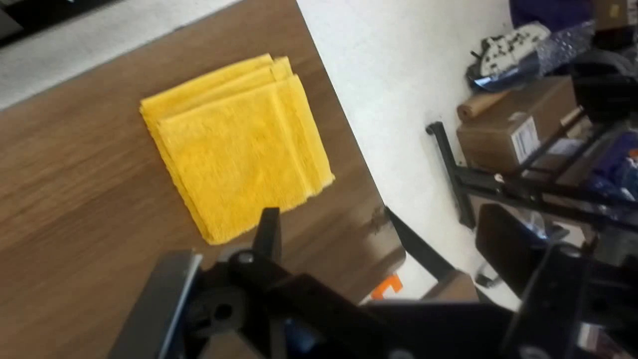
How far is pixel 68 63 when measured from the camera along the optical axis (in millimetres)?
958

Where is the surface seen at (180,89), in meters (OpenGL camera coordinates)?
(-0.144, 0.094, -0.380)

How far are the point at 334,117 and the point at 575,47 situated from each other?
162.5cm

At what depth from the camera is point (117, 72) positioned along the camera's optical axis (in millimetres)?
355

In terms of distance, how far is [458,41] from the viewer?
1.531 metres

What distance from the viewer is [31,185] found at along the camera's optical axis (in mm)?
336

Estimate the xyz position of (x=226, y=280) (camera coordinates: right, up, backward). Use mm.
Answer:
(-28, -31, -111)

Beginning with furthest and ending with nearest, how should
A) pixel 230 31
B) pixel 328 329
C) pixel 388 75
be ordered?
pixel 388 75 → pixel 230 31 → pixel 328 329

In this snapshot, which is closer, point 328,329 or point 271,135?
point 328,329

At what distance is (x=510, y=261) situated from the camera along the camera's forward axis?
0.133 m

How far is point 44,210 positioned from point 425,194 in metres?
1.449

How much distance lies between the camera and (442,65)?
4.955 ft

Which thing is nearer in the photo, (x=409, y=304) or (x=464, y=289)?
(x=409, y=304)

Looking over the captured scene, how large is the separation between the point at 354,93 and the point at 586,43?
1122 millimetres

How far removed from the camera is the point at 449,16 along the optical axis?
1483 mm

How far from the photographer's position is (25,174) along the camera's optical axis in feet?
1.091

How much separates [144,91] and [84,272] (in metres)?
0.192

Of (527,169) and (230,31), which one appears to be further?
(527,169)

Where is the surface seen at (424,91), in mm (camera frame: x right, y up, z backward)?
(432, 361, -1491)

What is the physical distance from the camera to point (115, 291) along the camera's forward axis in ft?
1.264

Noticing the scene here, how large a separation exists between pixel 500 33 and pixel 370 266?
155.0 centimetres

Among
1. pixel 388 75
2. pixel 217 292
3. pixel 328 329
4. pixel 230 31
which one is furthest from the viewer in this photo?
pixel 388 75

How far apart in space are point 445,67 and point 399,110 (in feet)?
0.963
